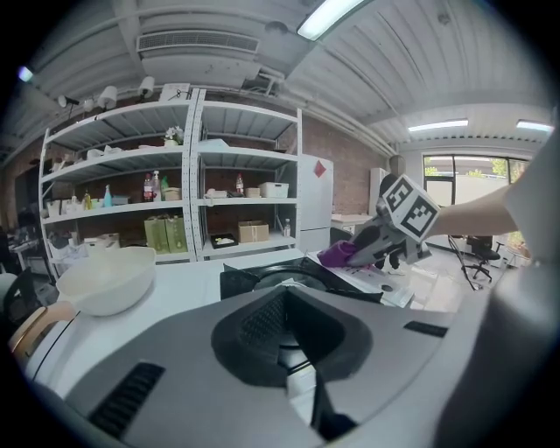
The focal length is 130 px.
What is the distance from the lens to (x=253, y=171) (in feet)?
5.533

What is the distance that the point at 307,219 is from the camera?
151.0 centimetres

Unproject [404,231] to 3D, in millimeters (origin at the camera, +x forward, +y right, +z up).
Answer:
(159, 186, -12)

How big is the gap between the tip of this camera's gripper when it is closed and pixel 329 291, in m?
0.107

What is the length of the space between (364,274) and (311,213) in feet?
4.278

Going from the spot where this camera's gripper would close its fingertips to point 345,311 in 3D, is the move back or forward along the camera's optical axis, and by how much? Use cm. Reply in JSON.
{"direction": "back", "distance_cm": 5.3}

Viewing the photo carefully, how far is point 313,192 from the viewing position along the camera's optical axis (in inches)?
58.31

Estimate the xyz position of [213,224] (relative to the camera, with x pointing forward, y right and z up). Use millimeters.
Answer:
(1572, -882, -11)

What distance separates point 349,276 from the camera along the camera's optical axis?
9.49 inches

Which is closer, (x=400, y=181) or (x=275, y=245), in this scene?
(x=400, y=181)

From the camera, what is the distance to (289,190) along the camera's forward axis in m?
1.486

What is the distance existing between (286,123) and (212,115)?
2.527 feet

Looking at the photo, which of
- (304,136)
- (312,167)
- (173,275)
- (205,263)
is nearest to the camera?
(173,275)

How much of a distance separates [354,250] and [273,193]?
1099mm

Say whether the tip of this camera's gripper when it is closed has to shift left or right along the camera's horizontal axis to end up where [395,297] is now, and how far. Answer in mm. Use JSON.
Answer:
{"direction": "right", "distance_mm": 177}

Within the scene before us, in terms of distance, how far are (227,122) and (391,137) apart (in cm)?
419.6

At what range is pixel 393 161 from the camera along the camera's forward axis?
126.8 centimetres

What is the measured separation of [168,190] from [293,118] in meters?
1.322

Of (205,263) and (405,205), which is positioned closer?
(405,205)

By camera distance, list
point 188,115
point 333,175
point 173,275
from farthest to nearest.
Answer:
point 333,175
point 188,115
point 173,275

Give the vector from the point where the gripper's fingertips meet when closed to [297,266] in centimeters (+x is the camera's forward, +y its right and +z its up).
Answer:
(17.1, 2.4, -4.1)

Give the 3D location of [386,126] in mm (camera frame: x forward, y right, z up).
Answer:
(2231, 2472, 2317)

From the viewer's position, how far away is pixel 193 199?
2.978ft

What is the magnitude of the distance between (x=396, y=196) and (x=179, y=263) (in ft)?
2.193

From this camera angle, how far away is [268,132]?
1466mm

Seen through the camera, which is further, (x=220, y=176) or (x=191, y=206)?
(x=220, y=176)

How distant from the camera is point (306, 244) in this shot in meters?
1.569
